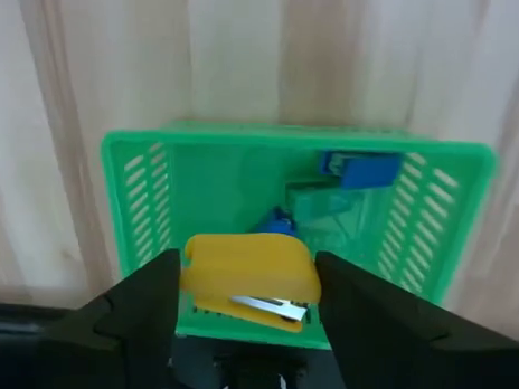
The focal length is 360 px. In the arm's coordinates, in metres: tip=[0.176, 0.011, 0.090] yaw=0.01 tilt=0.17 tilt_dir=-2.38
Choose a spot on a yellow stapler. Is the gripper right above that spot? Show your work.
Yellow stapler: at (249, 264)
Spot straight below the gripper: (248, 265)
Error right in the image: about 0.000 m
Error up in the image: about 0.011 m
Image right, in the arm's axes = (cos(yaw), sin(yaw)) = (cos(0.01), sin(0.01)) = (1.000, 0.010)
Image up, in the arm's axes = (-sin(yaw), cos(yaw)) = (-0.010, 1.000)
Move = error right * image right + error up * image up = 0.000 * (1.000, 0.010) + 0.011 * (-0.010, 1.000) = (0.000, 0.011) m
Target = tip + move = (0.176, 0.011) + (0.000, 0.011) = (0.176, 0.022) m
Length of the move = sqrt(0.000^2 + 0.011^2) = 0.011 m
Lined up (within 0.02 m)? 0.011 < 0.02, so yes
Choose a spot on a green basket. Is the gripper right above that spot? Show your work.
Green basket: at (197, 173)
Spot straight below the gripper: (248, 265)
Error right in the image: about -0.033 m
Error up in the image: about -0.014 m (measured parallel to the ground, though from here the point appears above the landing spot)
Image right, in the arm's axes = (cos(yaw), sin(yaw)) = (cos(0.01), sin(0.01)) = (1.000, 0.010)
Image up, in the arm's axes = (-sin(yaw), cos(yaw)) = (-0.010, 1.000)
Move = error right * image right + error up * image up = -0.033 * (1.000, 0.010) + (-0.014) * (-0.010, 1.000) = (-0.033, -0.014) m
Target = tip + move = (0.176, 0.011) + (-0.033, -0.014) = (0.143, -0.003) m
Length of the move = sqrt((-0.033)^2 + (-0.014)^2) = 0.036 m
Lined up (within 0.02 m)? 0.036 >= 0.02, so no
